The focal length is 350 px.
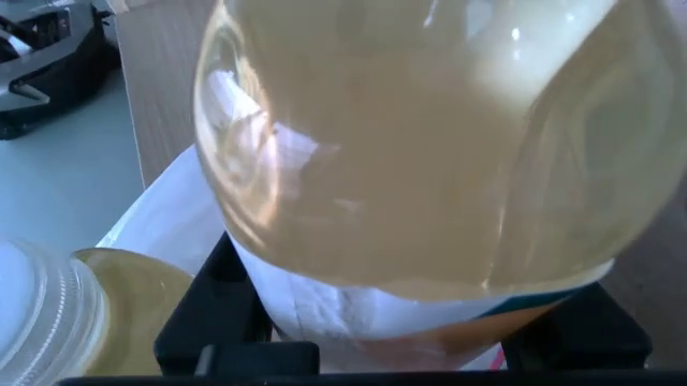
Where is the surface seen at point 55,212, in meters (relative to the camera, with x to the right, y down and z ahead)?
(-0.994, 0.075, 1.190)

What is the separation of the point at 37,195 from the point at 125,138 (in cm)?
35.2

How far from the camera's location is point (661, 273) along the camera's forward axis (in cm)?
23.2

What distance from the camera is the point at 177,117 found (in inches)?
14.59

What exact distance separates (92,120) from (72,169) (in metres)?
0.269

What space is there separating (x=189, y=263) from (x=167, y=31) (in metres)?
0.371

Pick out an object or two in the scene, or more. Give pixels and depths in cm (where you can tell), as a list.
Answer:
- held bottle [429, 139]
- bag [160, 224]: 23.4 cm

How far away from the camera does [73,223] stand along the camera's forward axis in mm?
1154

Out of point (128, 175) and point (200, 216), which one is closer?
point (200, 216)

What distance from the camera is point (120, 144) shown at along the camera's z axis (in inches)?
53.40

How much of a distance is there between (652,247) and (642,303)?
4.6 cm

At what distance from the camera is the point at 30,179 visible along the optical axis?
50.76 inches

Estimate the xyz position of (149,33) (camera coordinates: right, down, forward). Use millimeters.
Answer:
(-263, -214, 470)

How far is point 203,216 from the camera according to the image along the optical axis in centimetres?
25.0

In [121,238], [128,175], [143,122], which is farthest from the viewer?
[128,175]

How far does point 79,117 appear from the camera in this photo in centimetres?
147.6

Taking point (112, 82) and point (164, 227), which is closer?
point (164, 227)

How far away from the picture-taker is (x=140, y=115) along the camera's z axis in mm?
376
